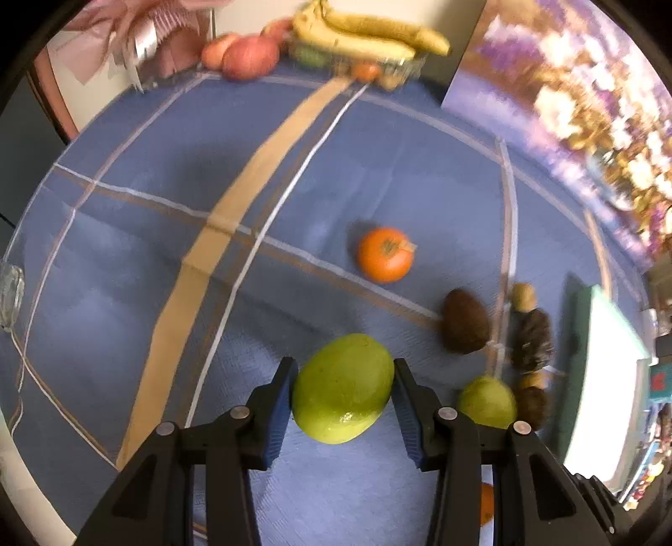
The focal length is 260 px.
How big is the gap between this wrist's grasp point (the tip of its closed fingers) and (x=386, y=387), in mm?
37

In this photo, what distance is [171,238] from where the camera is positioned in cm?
15.5

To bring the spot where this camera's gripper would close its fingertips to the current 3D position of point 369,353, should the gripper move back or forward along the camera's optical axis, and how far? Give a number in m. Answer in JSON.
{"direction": "back", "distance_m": 0.027}

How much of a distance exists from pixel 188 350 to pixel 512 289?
246 mm

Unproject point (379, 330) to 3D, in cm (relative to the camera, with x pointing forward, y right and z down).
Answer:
(15.8, 2.5, 2.2)

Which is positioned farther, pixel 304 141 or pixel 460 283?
pixel 304 141

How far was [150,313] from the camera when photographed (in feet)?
0.454

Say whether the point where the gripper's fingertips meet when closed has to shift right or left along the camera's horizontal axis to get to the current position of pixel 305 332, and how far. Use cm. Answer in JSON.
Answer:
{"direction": "left", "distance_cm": 2.0}

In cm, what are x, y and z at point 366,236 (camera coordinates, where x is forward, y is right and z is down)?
(15.5, 1.7, -3.6)

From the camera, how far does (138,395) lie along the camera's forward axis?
122 millimetres

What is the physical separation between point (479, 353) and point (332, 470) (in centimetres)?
12.7

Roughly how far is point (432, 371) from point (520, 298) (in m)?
0.096

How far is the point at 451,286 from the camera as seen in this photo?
174mm

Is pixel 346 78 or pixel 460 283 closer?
pixel 460 283

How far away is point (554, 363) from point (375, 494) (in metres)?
0.190

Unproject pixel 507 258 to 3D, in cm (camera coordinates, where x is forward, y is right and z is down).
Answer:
(19.0, 14.7, -3.2)

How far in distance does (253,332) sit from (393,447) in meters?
0.112

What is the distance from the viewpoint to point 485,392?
0.128 metres

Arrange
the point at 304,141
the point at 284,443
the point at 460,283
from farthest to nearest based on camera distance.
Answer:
the point at 304,141, the point at 460,283, the point at 284,443

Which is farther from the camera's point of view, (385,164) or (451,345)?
(385,164)

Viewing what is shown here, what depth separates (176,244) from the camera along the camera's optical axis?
6.09 inches

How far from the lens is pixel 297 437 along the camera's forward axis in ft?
0.434

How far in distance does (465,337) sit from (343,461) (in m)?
0.105

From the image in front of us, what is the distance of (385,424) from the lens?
0.462ft

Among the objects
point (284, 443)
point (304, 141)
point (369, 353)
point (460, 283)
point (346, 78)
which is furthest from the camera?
point (346, 78)

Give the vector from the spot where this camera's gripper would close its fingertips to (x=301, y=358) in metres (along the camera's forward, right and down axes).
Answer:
(0.016, -0.022, 0.002)

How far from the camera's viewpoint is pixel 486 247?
0.623 feet
